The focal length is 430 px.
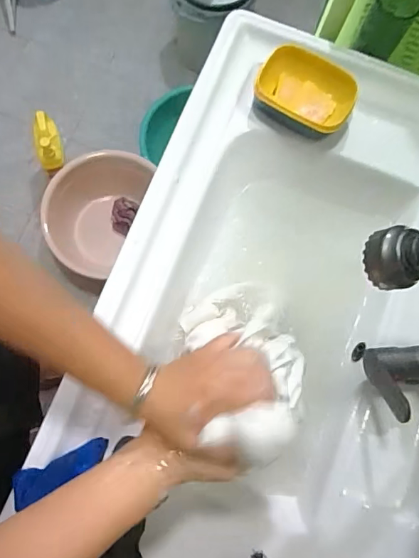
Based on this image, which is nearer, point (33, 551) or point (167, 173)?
point (33, 551)

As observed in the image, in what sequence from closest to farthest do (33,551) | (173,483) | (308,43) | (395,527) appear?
1. (33,551)
2. (173,483)
3. (395,527)
4. (308,43)

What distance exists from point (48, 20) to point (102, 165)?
0.702 m

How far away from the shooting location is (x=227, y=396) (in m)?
0.337

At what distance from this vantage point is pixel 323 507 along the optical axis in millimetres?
519

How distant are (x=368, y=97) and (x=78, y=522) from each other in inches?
25.52

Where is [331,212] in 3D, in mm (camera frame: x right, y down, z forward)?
(169, -87, 660)

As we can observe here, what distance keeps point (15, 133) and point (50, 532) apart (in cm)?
165.9

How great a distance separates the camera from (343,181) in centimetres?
66.2

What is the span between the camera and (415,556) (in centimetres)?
47.3

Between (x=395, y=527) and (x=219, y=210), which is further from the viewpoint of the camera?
(x=219, y=210)

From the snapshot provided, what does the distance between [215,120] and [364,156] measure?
21.2 cm

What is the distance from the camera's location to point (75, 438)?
486mm

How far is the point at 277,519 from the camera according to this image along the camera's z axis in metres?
0.515

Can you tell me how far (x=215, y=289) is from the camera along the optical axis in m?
0.645

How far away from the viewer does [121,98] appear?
1595mm

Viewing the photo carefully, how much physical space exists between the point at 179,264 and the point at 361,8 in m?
0.525

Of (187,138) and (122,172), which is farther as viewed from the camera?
(122,172)

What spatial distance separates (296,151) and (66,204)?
96.9 centimetres

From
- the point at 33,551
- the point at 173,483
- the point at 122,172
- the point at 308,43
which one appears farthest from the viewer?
the point at 122,172

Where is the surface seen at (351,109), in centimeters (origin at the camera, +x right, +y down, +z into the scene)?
(18.4, -21.9, 64.1)

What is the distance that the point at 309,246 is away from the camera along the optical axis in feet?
2.172

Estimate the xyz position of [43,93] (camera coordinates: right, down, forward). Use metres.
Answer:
(-0.615, -0.660, 1.627)
